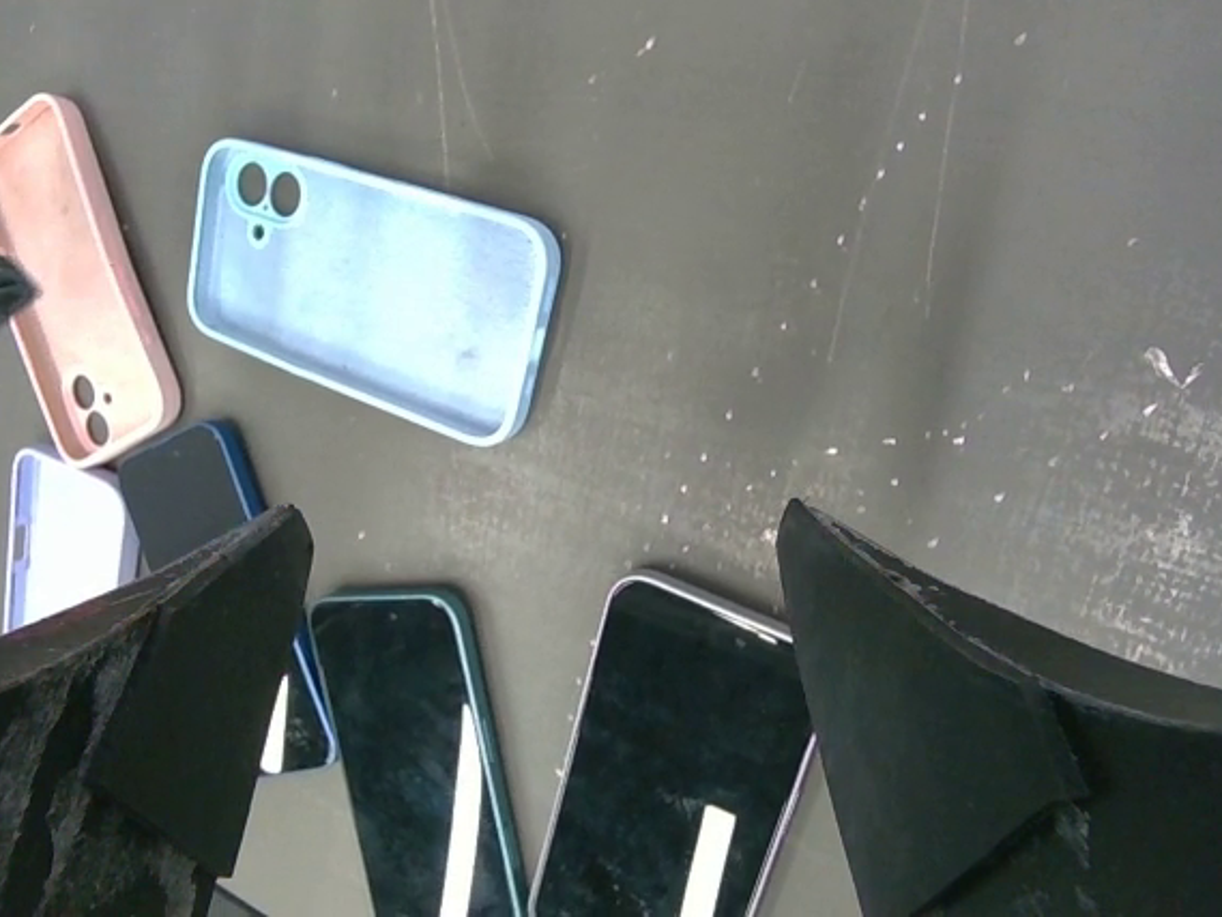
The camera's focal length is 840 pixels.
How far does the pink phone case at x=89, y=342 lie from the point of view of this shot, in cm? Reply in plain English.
Seen from the camera, the pink phone case at x=89, y=342 lies at a depth of 36.8 cm.
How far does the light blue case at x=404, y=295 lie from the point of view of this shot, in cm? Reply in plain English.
Seen from the camera, the light blue case at x=404, y=295 lies at a depth of 29.3 cm.
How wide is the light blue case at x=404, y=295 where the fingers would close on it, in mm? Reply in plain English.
Edge to edge, the light blue case at x=404, y=295 spans 77 mm.
